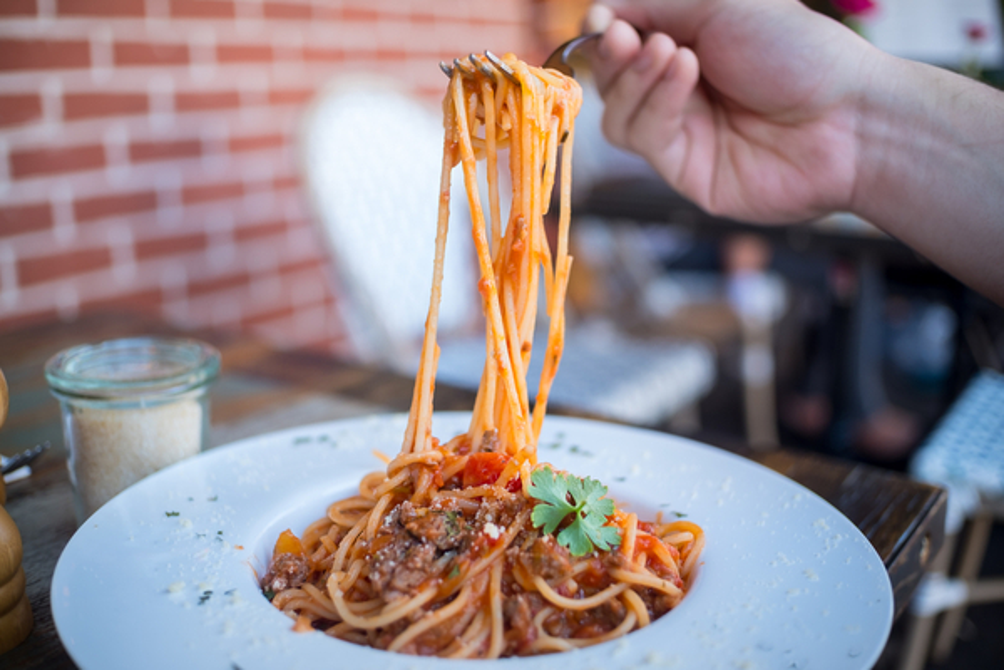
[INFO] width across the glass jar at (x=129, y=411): 6.6 centimeters
